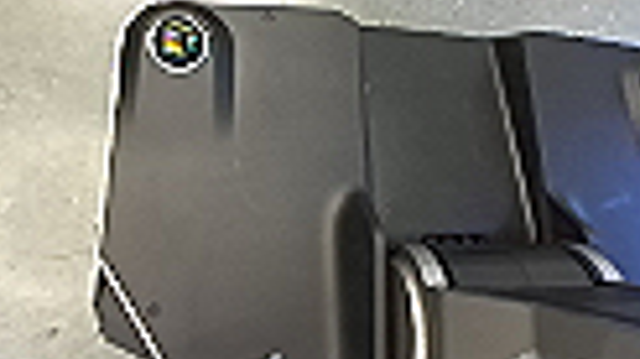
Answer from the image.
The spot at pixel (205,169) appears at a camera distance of 41.8 centimeters.
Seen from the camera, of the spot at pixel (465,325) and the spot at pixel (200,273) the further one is the spot at pixel (200,273).
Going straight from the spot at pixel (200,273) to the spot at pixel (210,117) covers 13.7 centimeters.
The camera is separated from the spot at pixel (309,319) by 39.6 centimeters.
